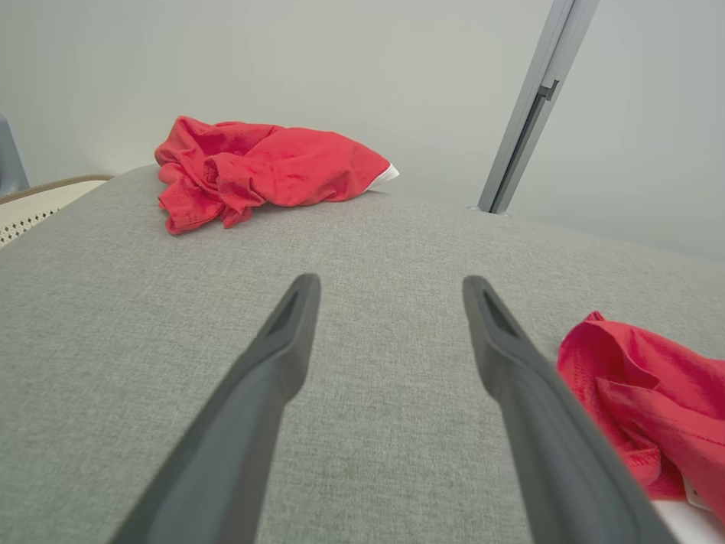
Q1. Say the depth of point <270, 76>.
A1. 26.6 in.

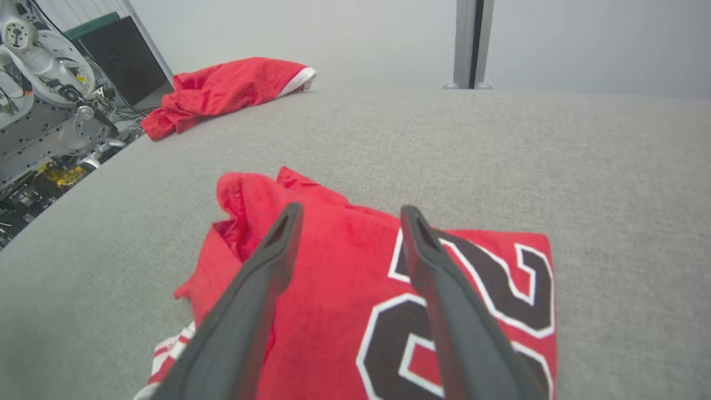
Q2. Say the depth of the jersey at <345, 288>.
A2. 4.9 in.

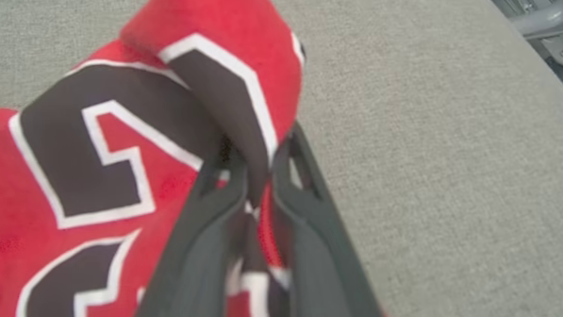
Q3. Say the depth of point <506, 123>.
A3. 10.5 in.

